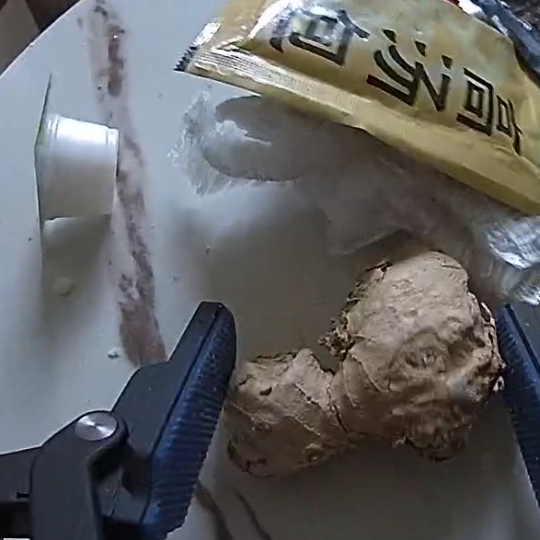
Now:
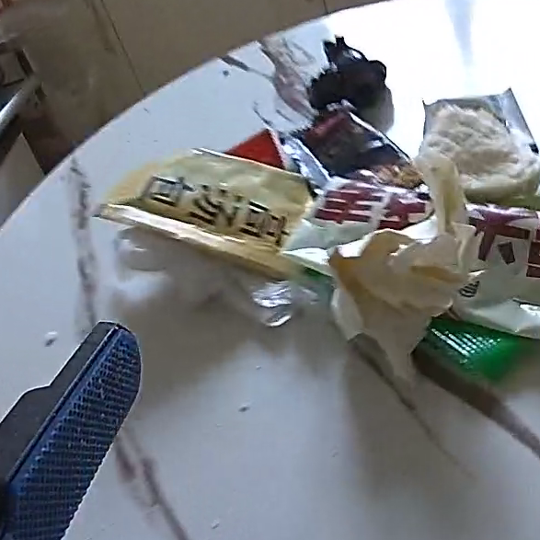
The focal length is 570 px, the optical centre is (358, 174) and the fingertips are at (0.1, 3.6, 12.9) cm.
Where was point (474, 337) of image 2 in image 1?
out of view
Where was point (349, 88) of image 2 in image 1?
out of view
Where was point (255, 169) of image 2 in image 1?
[457, 16]
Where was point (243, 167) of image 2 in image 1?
[439, 10]
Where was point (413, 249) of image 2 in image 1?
out of view
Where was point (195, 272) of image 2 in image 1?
[362, 189]
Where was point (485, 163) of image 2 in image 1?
out of view
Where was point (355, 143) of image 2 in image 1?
out of view
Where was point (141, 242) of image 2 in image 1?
[262, 126]
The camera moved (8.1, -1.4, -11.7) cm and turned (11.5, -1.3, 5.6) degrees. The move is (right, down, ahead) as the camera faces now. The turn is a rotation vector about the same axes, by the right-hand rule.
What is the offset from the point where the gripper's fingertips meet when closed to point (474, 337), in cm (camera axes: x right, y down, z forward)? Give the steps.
Match in image 1: out of view, so can't triangulate
Depth by eye ~ 20.3 cm
Right of the camera ~ 4.3 cm
Down from the camera ~ 6.1 cm
From the fingertips = (right, down, depth) - fingertips = (4.3, 6.1, 20.3) - (0.1, 3.6, 12.9) = (4.2, 2.5, 7.4) cm
If I closed now, would that point be between the fingertips? no
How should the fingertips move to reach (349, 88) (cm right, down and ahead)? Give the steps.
Match in image 1: out of view, so can't triangulate
Depth by eye ~ 34.3 cm
Right of the camera = (x - centre x) * depth / focal length = (349 - 358) * 34.3 / 570 = -0.5 cm
Down from the camera = (y - centre y) * depth / focal length = (88 - 174) * 34.3 / 570 = -5.2 cm
From the fingertips = (right, down, depth) - fingertips = (-0.5, -5.2, 34.3) - (0.1, 3.6, 12.9) = (-0.6, -8.8, 21.4) cm
If I closed now, would that point be between the fingertips? no
